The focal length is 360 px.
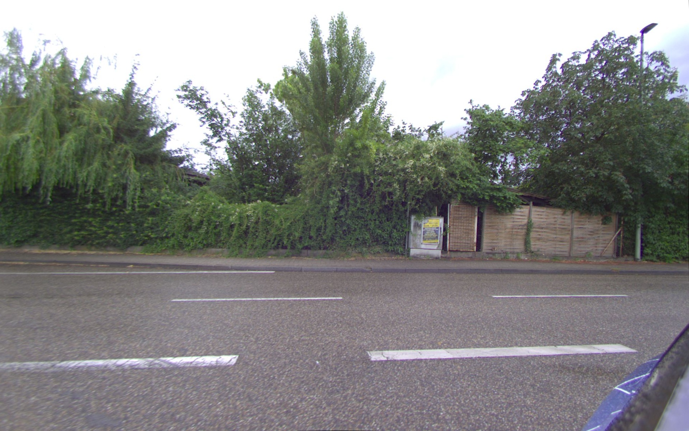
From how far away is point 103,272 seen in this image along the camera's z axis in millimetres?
9165

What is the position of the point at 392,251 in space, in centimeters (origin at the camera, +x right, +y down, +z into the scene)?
(186, 137, 1258)

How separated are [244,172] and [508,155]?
37.9 ft

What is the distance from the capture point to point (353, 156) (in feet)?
39.3

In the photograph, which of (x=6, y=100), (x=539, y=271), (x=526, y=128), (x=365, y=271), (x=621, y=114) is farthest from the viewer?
(x=526, y=128)

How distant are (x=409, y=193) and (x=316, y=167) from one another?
3992 mm

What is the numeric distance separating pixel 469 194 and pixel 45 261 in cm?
1382

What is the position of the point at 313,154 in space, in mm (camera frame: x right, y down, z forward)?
(-930, -1950, 12704)

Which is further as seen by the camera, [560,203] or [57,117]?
[560,203]

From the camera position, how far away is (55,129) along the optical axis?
12836 mm

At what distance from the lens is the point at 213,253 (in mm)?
12499

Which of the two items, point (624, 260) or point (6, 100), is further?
point (624, 260)

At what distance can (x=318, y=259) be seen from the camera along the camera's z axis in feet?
37.0

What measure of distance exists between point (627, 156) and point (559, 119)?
2.82m

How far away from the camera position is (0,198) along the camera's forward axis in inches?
424

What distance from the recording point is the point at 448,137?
12.0m

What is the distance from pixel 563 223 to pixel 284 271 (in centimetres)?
1087

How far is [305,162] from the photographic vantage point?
41.2 ft

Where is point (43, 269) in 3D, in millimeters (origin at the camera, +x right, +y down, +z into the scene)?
(-7906, 1495, 9507)

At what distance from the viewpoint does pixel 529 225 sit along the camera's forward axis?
1337cm

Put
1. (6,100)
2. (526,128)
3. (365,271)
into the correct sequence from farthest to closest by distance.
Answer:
(526,128) → (6,100) → (365,271)

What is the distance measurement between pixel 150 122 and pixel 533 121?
14777 millimetres

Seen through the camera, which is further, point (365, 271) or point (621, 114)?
point (621, 114)
